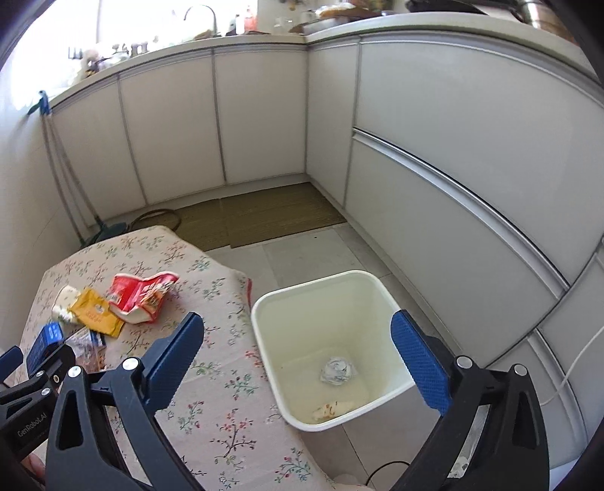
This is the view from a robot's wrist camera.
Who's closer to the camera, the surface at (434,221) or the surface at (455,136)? the surface at (455,136)
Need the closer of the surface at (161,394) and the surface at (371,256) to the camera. the surface at (161,394)
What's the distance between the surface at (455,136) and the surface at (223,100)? 33.8 in
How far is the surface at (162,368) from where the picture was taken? 2.6 in
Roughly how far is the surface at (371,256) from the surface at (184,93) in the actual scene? 38.8 in
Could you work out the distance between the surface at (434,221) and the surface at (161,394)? 22.6 in
